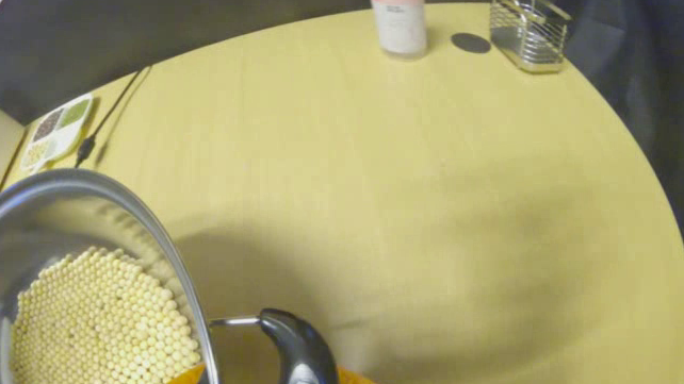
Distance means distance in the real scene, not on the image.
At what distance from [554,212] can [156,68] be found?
62.3 cm

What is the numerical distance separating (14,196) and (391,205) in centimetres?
29.8

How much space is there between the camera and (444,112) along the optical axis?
1.155ft

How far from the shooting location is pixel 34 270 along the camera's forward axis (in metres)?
0.18

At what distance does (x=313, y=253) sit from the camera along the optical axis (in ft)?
0.93

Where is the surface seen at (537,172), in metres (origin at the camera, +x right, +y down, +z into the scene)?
(0.194, -0.026, 0.297)

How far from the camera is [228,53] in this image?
0.48 meters

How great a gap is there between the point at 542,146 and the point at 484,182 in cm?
9.4

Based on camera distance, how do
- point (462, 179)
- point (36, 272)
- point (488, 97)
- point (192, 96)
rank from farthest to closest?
point (192, 96) → point (488, 97) → point (462, 179) → point (36, 272)

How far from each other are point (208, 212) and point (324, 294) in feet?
0.50

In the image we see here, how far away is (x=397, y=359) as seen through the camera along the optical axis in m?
0.23

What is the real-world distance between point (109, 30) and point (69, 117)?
19.1 centimetres

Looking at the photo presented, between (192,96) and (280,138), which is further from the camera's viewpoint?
(192,96)

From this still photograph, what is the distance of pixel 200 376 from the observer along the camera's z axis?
10.4cm

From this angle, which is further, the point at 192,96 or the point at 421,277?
the point at 192,96

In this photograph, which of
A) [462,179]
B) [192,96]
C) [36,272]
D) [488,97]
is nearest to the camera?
[36,272]

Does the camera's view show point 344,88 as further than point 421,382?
Yes

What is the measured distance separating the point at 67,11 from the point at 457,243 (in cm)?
64.2

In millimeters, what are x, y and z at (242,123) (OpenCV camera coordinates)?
(-114, -93, 385)

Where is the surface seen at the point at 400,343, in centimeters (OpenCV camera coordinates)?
(4.9, 12.6, 23.3)

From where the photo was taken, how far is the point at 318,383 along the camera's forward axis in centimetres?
10.0

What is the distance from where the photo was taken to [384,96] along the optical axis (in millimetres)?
376

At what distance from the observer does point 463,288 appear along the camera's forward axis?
9.87 inches
